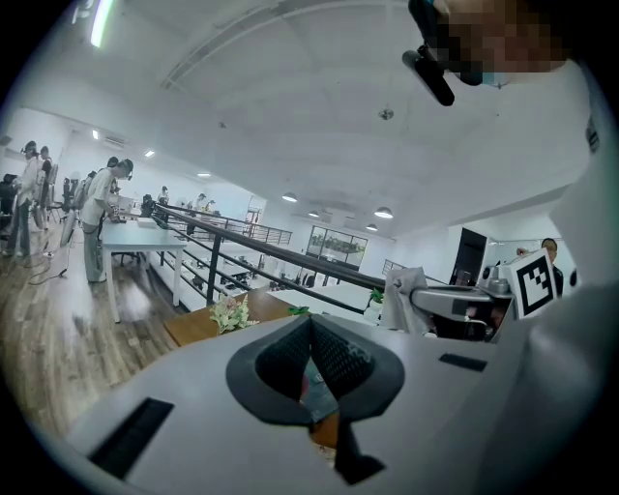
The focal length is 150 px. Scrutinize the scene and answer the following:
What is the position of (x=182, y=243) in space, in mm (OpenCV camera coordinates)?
(-1274, -30, 1210)

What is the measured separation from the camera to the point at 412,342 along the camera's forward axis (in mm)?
61

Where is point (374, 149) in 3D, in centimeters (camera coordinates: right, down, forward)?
(148.0, -217.5, 277.3)

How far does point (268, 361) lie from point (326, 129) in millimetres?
3637

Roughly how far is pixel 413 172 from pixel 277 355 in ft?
14.248

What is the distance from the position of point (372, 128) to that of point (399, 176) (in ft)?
5.227

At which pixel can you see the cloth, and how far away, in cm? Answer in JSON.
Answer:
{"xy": [405, 287], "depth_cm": 17.5}

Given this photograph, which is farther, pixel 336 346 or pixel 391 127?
pixel 391 127

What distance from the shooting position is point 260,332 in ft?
0.263

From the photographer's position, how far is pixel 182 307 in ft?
4.288

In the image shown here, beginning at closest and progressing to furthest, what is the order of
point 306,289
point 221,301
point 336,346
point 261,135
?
point 336,346, point 221,301, point 306,289, point 261,135

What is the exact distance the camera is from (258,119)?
2.548 meters

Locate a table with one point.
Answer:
[127, 237]

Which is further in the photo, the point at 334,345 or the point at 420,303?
the point at 420,303

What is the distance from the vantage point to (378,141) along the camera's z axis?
8.349ft

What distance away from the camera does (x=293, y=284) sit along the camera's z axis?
97.3 cm

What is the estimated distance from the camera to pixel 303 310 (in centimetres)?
64.9

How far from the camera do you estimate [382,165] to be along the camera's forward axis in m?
3.160

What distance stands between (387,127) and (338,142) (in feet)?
3.685
